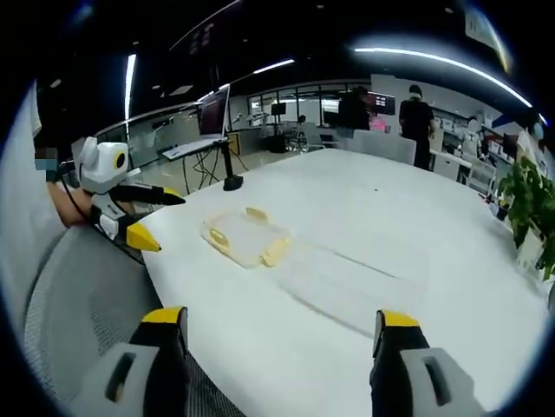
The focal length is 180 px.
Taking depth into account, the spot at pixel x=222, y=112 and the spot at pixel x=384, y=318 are 84.1 centimeters apart.
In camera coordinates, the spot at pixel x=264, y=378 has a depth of 13.7 centimeters.
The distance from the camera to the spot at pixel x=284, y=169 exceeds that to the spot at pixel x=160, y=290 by 47.2 centimeters.
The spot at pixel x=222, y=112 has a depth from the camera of 66.2 centimeters.
